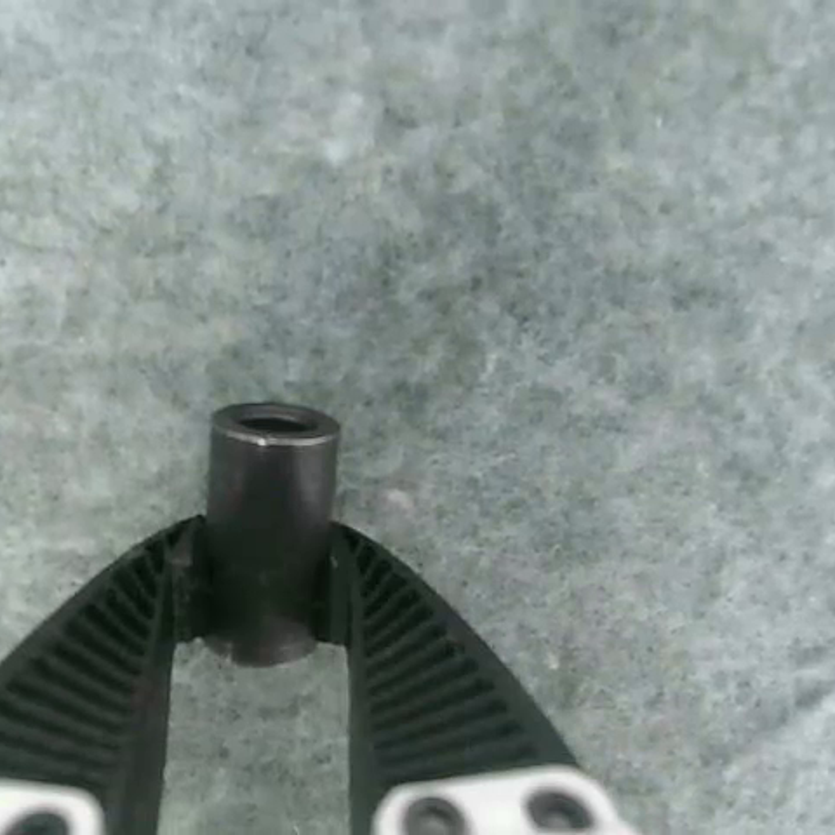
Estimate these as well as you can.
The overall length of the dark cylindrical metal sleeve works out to four centimetres.
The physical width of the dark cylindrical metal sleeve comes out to two centimetres.
